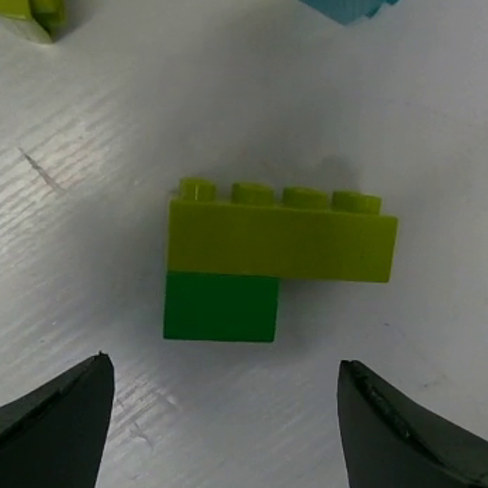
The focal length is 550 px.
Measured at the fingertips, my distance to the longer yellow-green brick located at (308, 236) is 4.3cm.
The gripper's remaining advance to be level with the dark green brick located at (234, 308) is 1.5cm.
